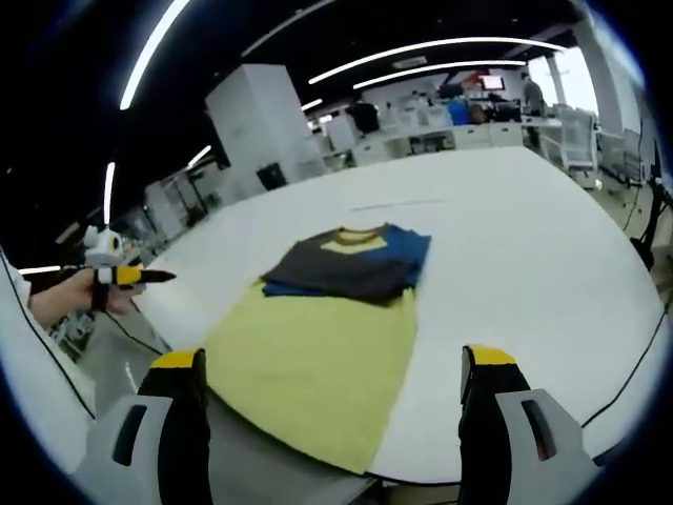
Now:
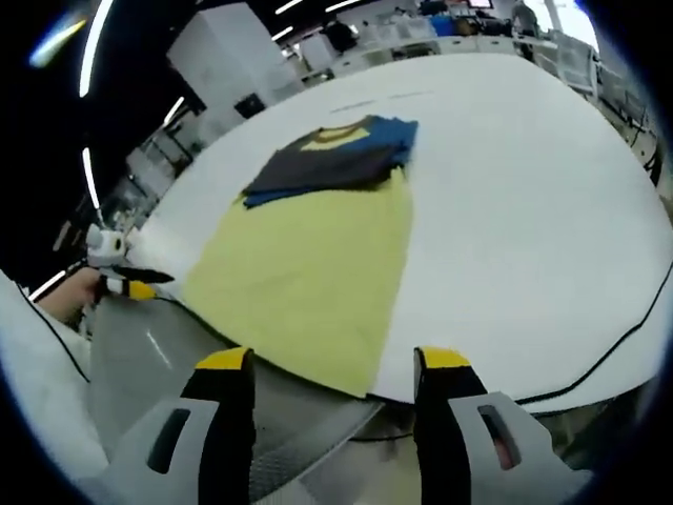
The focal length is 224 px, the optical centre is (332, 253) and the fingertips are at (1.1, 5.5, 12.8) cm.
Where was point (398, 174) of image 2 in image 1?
[409, 293]
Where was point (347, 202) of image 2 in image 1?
[359, 314]
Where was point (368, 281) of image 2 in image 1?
[374, 387]
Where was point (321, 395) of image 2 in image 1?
[320, 470]
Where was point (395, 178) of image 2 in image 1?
[406, 297]
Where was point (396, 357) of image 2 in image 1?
[394, 443]
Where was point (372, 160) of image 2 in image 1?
[387, 277]
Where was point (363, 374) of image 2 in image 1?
[361, 456]
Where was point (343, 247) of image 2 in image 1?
[353, 356]
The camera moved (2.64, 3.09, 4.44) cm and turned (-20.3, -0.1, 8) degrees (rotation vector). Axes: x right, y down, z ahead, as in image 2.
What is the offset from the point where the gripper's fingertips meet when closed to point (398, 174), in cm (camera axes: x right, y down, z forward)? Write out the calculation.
Same point in image 1: (409, 293)
Lens distortion: too large to triangulate
Depth by eye ≈ 24.1 cm
Right of the camera ≈ 7.6 cm
Down from the camera ≈ -9.2 cm
From the fingertips = (right, down, depth) - fingertips = (7.6, -9.2, 24.1) - (1.1, 5.5, 12.8) = (6.5, -14.7, 11.3) cm
Between the fingers? no
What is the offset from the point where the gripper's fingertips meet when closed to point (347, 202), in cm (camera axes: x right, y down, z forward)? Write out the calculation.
Same point in image 1: (359, 314)
Lens distortion: too large to triangulate
Depth by eye ≈ 26.4 cm
Right of the camera = (x - centre x) × depth / focal length = (347 - 332) × 26.4 / 224 = 1.8 cm
Down from the camera = (y - centre y) × depth / focal length = (202 - 253) × 26.4 / 224 = -6.0 cm
From the fingertips = (right, down, depth) - fingertips = (1.8, -6.0, 26.4) - (1.1, 5.5, 12.8) = (0.7, -11.5, 13.6) cm
Between the fingers? no
